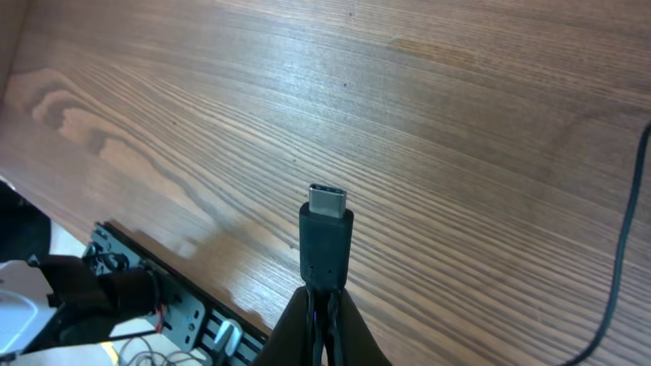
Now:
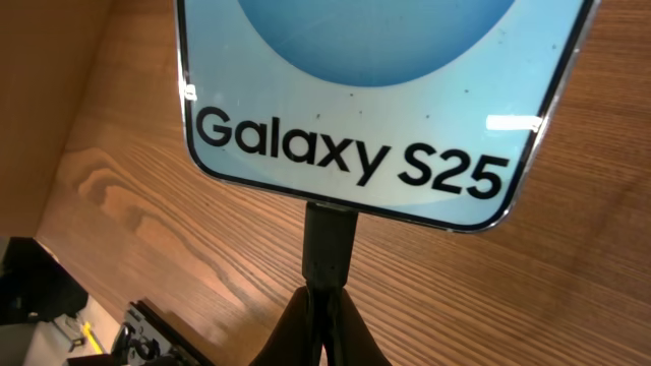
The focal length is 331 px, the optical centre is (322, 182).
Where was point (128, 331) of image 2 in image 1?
[95, 249]
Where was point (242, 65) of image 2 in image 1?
out of view
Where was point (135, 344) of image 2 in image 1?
[104, 259]
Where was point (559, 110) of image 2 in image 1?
[517, 21]
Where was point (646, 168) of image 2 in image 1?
[586, 75]
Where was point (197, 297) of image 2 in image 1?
[166, 214]
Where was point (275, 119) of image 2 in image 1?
moved
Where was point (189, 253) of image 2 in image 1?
[156, 172]
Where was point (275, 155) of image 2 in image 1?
moved
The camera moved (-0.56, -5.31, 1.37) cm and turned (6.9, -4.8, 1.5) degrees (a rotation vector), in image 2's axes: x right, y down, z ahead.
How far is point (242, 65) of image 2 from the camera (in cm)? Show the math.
Match in image 1: out of view, so can't triangulate
Depth by eye ≈ 6.2 cm
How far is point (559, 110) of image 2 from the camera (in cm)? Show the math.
Match in image 1: (517, 21)
Lens distortion: small
Without the rotation = (517, 21) rotated by (-6.9, 4.8, -1.5) degrees = (541, 55)
Parallax in y = 55 − 110 = -55 px
Pixels from centre = 55 − 182 = -127 px
Depth = (focal length × move down − pixels from centre × move ahead) / parallax = (331 × (-5.31) − (-127) × 1.37) / (-55) = (-1757.61 − (-173.99)) / (-55) = -1583.62 / (-55) = 28.8 cm
